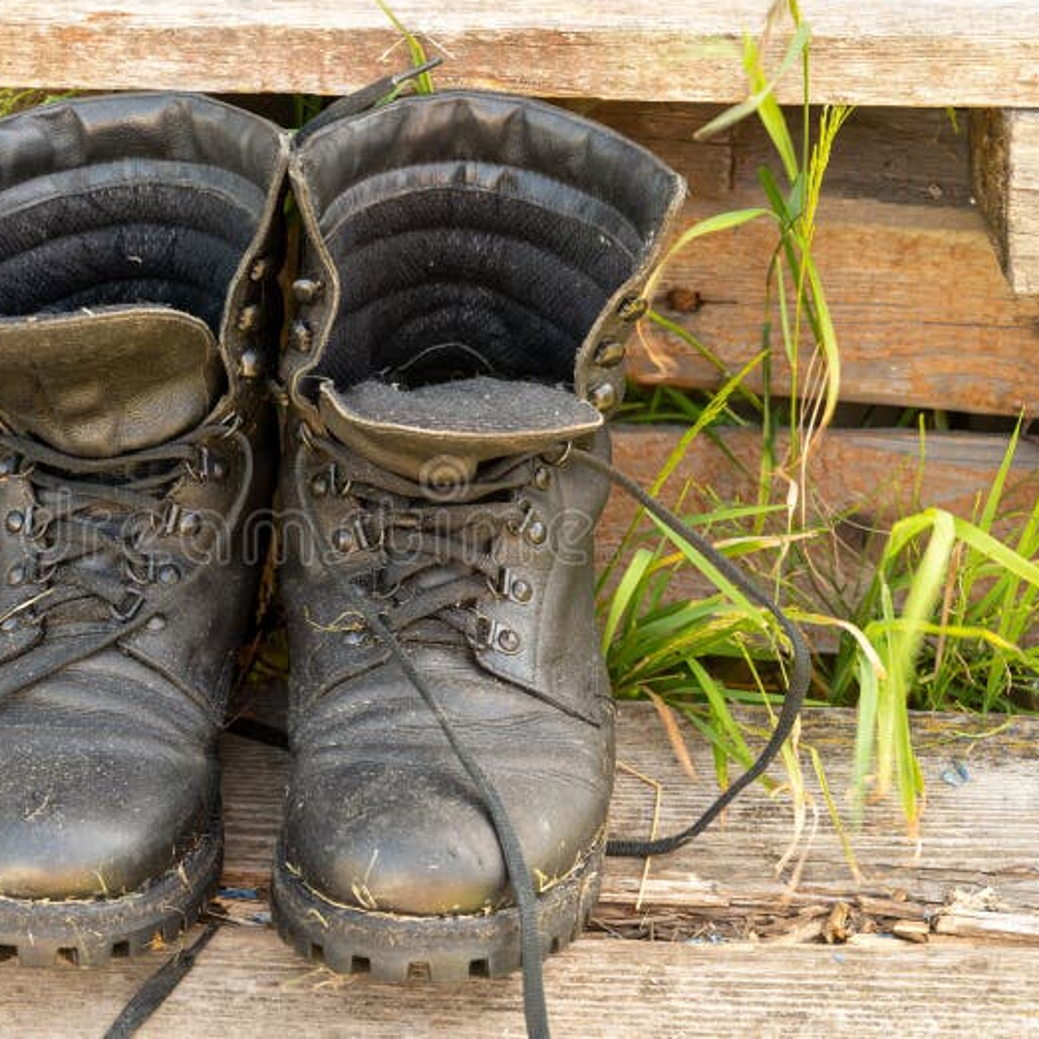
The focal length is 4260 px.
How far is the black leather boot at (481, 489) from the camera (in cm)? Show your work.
Edge pixels: (492, 92), (442, 980)
Actual size ≈ 30.8 cm
Size in the image = √((492 − 442)² + (980 − 92)²) = 889 px
Depth = focal length × actual size / size in the image = 4260 × 30.8 / 889 = 147.6 cm
